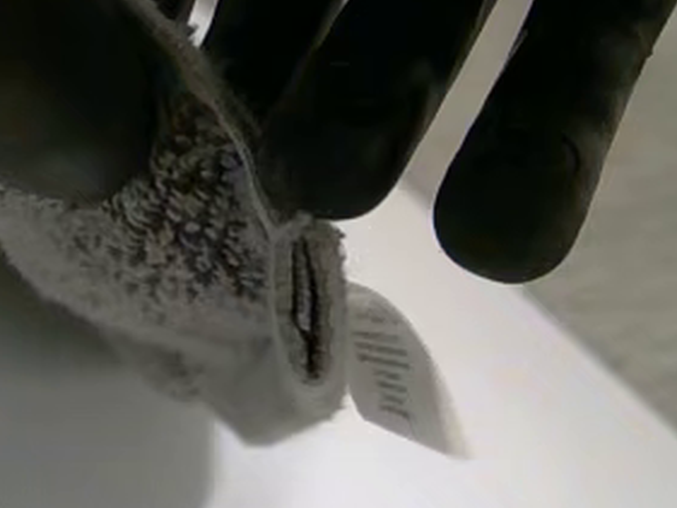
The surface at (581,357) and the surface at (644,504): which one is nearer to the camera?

the surface at (644,504)

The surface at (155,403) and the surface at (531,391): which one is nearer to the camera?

the surface at (155,403)

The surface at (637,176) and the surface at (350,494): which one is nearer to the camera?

the surface at (350,494)

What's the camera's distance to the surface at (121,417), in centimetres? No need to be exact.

approximately 33 centimeters

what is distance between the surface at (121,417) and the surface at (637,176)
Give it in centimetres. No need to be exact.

approximately 49 centimeters

